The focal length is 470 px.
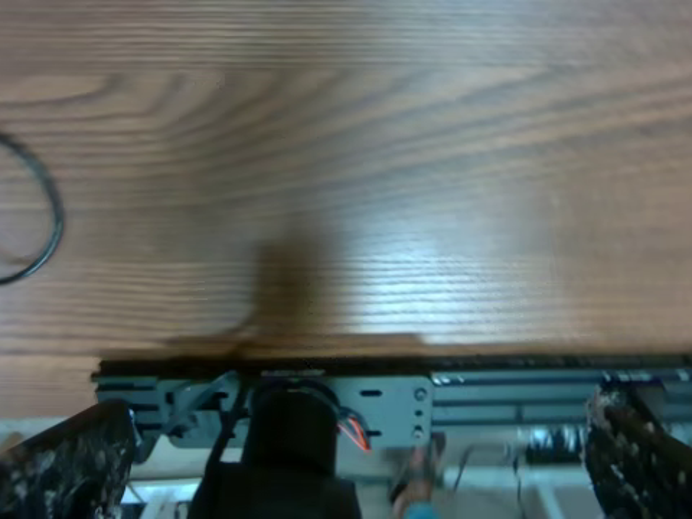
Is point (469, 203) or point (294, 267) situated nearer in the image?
point (469, 203)

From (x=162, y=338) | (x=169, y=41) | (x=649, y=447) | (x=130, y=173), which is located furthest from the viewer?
(x=162, y=338)

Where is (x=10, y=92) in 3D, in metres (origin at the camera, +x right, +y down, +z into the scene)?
(-0.195, -0.097, 0.278)

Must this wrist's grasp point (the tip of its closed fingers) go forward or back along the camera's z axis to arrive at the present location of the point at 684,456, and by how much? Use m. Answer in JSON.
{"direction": "back", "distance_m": 0.027}

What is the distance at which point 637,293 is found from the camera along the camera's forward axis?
1.069 ft

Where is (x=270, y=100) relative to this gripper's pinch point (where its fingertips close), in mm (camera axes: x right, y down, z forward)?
(-47, -127, 180)

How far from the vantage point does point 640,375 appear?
34.0 centimetres

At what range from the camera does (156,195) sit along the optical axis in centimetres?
30.4

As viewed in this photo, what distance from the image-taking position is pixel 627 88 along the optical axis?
26.4 cm

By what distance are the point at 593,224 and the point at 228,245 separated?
0.244m

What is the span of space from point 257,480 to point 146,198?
18.5cm

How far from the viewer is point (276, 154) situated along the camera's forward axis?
0.289 metres

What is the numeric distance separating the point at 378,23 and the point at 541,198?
146 mm

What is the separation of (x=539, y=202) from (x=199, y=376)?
263mm

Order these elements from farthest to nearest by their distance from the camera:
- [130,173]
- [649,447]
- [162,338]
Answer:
[162,338], [130,173], [649,447]

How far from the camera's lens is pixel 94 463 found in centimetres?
8.4

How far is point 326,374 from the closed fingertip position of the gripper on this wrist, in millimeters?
244

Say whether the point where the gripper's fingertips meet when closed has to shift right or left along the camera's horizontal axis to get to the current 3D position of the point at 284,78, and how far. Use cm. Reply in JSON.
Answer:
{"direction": "left", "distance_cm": 3.8}

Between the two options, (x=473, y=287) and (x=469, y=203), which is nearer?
(x=469, y=203)

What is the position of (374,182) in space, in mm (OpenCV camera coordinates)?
(18, -49, 296)

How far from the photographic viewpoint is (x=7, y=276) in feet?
1.096

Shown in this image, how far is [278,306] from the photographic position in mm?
339

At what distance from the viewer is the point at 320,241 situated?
1.033 feet

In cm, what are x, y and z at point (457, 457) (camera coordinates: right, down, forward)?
(9.3, 16.4, 38.3)

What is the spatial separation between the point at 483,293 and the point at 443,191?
83 mm

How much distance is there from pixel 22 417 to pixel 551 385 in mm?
425

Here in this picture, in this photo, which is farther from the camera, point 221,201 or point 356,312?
point 356,312
